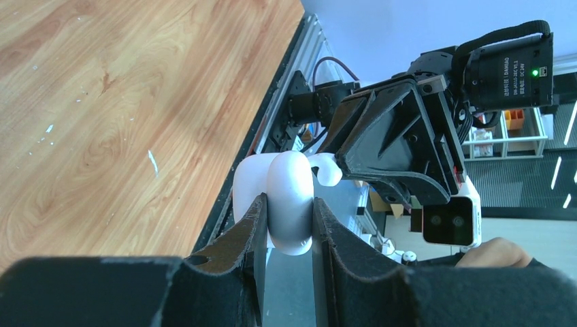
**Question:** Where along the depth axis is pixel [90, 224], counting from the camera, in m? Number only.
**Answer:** 0.290

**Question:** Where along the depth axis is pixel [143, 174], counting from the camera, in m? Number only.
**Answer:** 0.340

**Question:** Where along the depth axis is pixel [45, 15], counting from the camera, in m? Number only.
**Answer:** 0.268

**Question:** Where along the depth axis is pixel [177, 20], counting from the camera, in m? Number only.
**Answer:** 0.392

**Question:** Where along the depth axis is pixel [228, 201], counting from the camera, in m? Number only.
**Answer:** 0.462

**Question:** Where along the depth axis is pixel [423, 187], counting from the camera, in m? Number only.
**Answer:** 0.216

